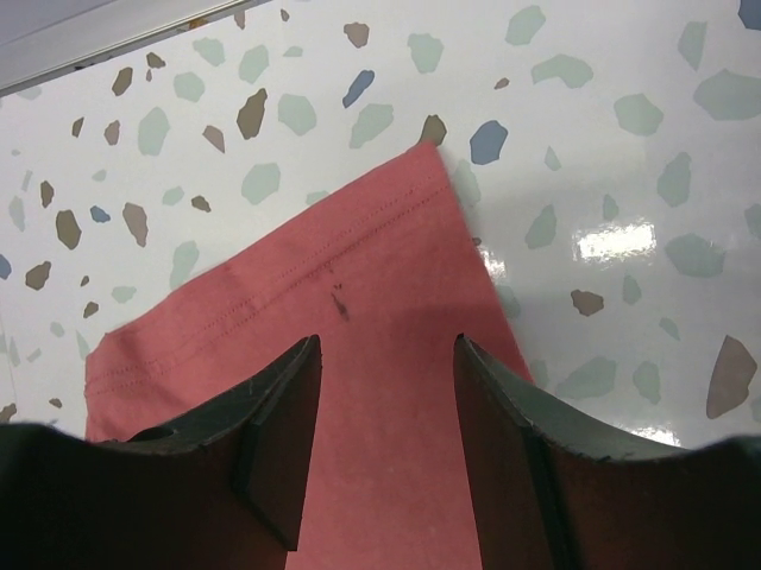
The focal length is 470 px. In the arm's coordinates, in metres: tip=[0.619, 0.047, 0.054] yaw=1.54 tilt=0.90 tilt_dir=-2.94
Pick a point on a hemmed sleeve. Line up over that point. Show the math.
Hemmed sleeve: pixel (357, 261)
Spot straight below the gripper: (407, 338)
Error right in the image ≈ -0.020 m
Error up in the image ≈ 0.029 m
Image right, in the arm's axes = (cos(yaw), sin(yaw)) = (cos(1.54), sin(1.54)) = (0.031, 1.000)
Image up, in the arm's axes = (-sin(yaw), cos(yaw)) = (-1.000, 0.031)
Move = error right * image right + error up * image up = -0.020 * (0.031, 1.000) + 0.029 * (-1.000, 0.031) = (-0.030, -0.019) m
New position = tip + move = (0.619, 0.047) + (-0.030, -0.019) = (0.589, 0.028) m
Distance to move = sqrt((-0.030)^2 + (-0.019)^2) = 0.036 m
Lined up to begin with (within 0.02 m)? 0.036 >= 0.02, so no
